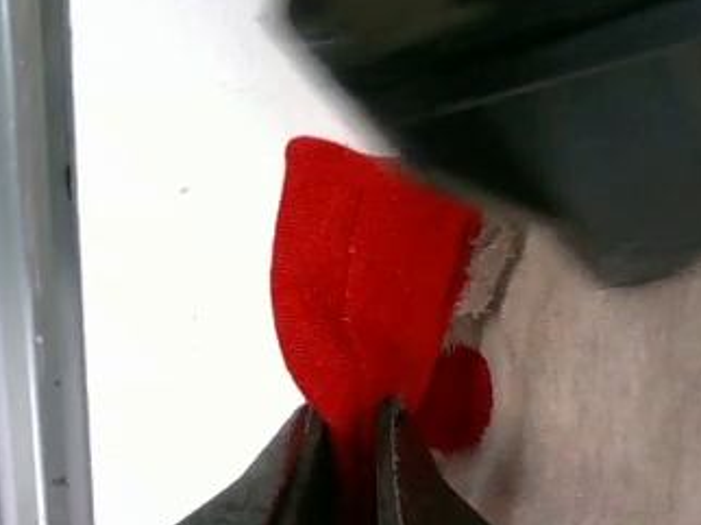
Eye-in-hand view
> Roughly how far is pixel x=527, y=210 from pixel x=299, y=184 in the actual scene?
2.0 inches
> From this vantage point, how far off is pixel x=138, y=201?
7.9 inches
> Quick one: depth of the red sock?
5.4 inches
